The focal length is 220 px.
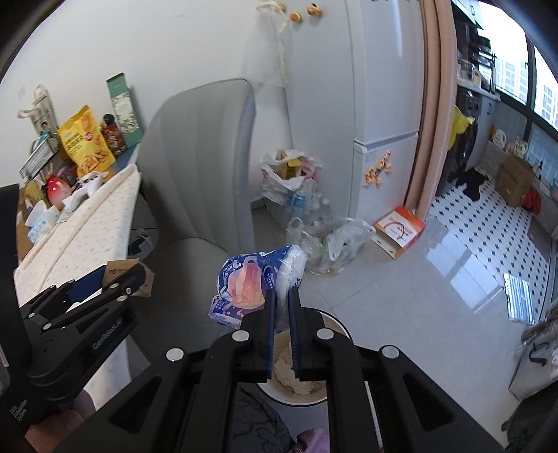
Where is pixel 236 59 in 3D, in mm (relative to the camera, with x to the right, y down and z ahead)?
(-195, -835, 717)

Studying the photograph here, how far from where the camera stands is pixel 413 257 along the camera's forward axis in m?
0.993

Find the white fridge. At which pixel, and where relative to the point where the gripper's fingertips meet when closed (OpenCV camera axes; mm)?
(384, 105), offset (382, -525, 470)

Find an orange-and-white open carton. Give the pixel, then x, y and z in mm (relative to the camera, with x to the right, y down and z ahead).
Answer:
(399,230), at (625, -45, 984)

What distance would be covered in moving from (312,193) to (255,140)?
42.4cm

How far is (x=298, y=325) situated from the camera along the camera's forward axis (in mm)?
87

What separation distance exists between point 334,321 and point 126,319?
45.2 cm

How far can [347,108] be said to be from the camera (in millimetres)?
640

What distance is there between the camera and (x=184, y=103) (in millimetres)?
447

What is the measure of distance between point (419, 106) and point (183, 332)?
124.1 centimetres

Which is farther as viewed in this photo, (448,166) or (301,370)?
(448,166)

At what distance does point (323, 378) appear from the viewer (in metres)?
0.066

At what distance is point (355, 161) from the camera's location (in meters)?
0.766

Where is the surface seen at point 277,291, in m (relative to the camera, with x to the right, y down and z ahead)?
(-0.001, 0.030, 0.121)

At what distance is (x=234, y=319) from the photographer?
0.441 ft

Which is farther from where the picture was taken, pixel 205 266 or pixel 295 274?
pixel 205 266

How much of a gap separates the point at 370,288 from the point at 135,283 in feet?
3.191

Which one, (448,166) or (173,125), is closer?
(173,125)

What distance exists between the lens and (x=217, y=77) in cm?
74.7
